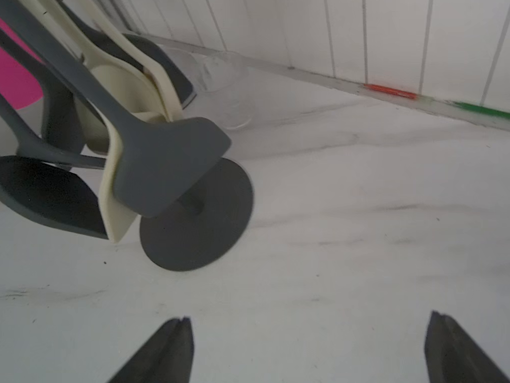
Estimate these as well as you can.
Q1. What is the projected distance from the fingertips to the spatula at 171,165 along the approach direction?
A1. Around 16.3 centimeters

Q2. How much lateral travel brings the tool tip in line with the spatula at 171,165?
A2. Left 10.6 centimeters

